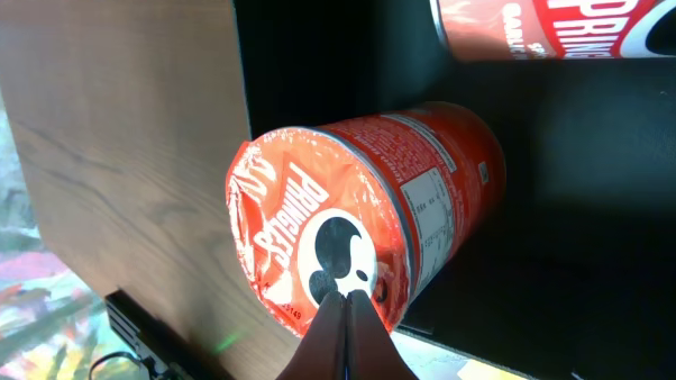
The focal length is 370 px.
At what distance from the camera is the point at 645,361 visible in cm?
10.4

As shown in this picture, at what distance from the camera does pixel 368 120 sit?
120mm

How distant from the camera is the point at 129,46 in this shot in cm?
33.6

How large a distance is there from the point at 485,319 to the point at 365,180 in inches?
2.82

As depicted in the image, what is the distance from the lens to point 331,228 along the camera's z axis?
103mm

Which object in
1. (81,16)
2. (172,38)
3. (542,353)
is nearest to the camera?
(542,353)

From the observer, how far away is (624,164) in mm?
137

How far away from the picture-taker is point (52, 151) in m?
0.556

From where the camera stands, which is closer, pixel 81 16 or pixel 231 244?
pixel 231 244

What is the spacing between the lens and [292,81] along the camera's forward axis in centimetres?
15.8

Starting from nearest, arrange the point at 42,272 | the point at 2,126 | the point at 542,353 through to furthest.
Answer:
the point at 542,353 → the point at 2,126 → the point at 42,272

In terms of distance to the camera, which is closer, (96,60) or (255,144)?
(255,144)

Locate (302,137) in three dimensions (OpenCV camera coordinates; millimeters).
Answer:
(-10, -15, 103)

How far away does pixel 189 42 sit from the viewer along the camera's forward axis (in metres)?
0.281

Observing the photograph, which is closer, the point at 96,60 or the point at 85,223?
the point at 96,60

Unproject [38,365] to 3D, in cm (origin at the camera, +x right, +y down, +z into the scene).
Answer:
(-88.7, 52.1, 108.7)

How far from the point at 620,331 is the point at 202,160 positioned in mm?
295

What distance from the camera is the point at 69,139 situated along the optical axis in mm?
499

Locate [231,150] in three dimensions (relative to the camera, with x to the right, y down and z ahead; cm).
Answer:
(-8.3, -3.1, 28.5)

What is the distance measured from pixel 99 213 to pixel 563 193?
550 millimetres

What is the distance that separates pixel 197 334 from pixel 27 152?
1.643 feet

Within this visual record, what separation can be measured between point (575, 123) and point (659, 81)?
0.092 ft

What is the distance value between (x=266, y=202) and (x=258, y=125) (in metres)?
0.046
